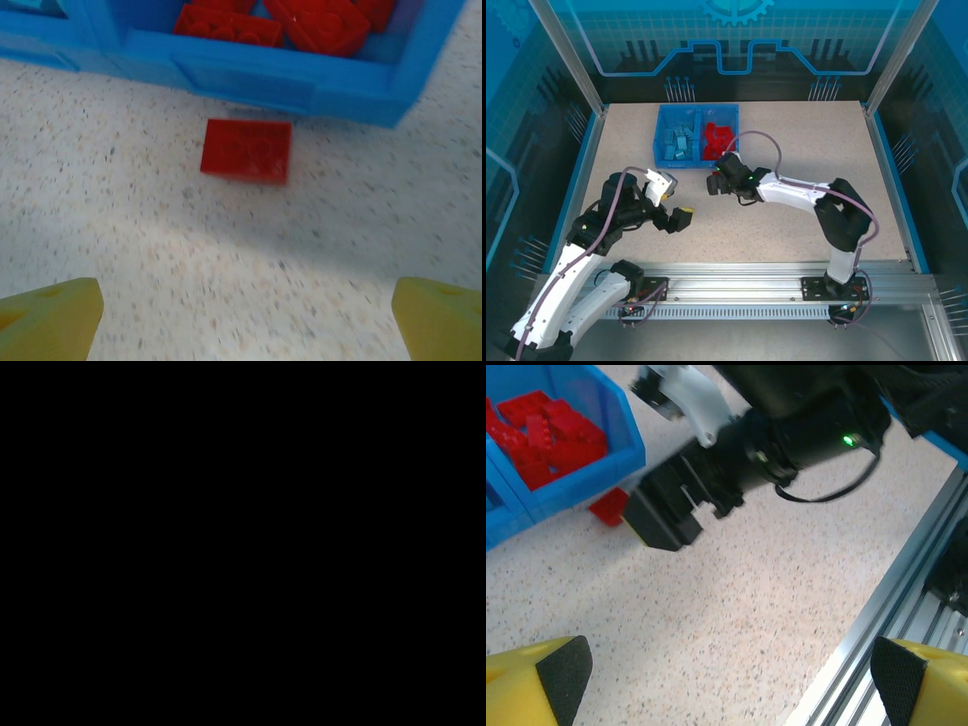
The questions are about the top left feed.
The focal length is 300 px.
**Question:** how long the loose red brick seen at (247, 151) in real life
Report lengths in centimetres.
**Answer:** 4.8 cm or so.

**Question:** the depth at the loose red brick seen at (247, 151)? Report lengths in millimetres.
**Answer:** Depth: 162 mm.

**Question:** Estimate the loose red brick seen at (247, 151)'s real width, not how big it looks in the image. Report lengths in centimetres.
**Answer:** I'd put it at 3.3 cm.

